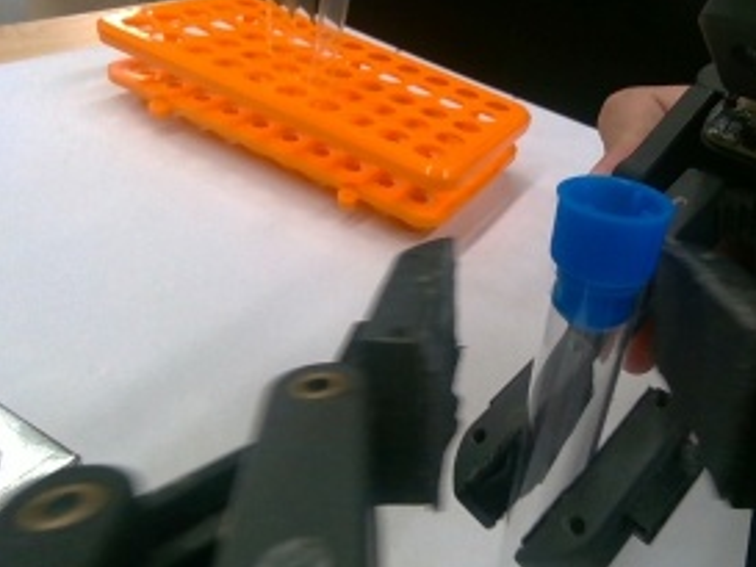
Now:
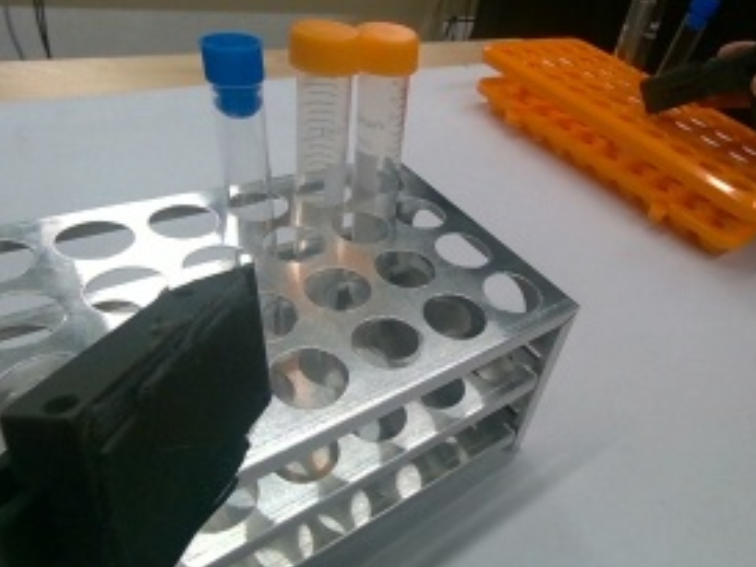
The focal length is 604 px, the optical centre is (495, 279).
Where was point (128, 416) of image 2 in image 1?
on the gripper
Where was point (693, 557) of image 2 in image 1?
out of view
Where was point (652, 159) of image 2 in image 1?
[326, 138]
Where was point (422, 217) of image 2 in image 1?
out of view
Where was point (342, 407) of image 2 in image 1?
out of view
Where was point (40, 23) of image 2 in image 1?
out of view
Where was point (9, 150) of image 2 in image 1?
out of view
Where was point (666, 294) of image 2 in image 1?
[362, 302]
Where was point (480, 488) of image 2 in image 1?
out of view
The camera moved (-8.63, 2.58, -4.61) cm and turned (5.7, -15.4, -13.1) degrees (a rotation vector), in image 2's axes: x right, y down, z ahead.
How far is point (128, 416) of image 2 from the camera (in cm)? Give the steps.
Match in image 1: it moves with the camera, so can't triangulate
Depth by eye ~ 6.1 cm
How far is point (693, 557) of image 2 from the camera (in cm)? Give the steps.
Match in image 1: out of view, so can't triangulate
Depth by eye ~ 21.6 cm
